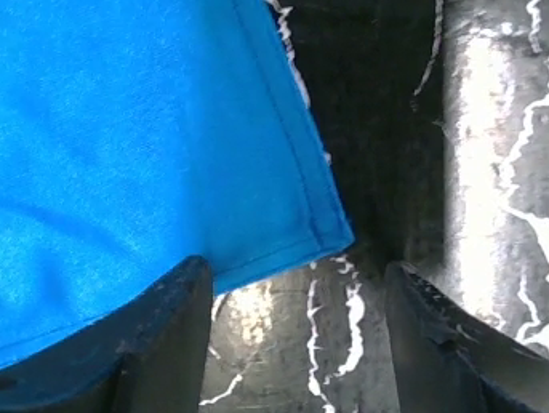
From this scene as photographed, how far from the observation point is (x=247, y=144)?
0.14m

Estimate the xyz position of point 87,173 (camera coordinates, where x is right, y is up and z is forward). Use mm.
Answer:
(-44, 8, 150)

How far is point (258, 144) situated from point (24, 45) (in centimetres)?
5.5

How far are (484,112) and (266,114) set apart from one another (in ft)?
0.16

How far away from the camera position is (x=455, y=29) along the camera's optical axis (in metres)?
0.13

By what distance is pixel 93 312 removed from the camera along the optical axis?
16.5 centimetres

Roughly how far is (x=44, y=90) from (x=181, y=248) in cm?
4.8

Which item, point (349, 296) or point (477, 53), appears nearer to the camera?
point (477, 53)

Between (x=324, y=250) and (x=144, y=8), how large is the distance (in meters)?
0.07

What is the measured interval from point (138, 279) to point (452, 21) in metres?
0.10

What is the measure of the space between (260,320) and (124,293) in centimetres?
3.5

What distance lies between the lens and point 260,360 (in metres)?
0.17

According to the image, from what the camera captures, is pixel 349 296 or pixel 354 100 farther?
pixel 349 296

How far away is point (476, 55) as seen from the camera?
12.9cm

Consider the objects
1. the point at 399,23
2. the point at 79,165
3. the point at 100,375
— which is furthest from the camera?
the point at 79,165

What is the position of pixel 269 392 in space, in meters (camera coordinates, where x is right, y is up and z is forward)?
(-0.001, -0.051, 0.172)

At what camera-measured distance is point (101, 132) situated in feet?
0.47

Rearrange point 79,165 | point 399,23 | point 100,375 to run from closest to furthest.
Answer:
point 100,375 < point 399,23 < point 79,165

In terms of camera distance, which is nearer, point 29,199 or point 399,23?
point 399,23

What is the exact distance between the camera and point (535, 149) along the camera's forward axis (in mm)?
135

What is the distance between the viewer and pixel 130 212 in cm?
15.2

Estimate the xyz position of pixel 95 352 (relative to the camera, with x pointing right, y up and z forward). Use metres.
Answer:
(-0.025, -0.020, 0.088)

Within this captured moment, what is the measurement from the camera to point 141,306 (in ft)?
0.36
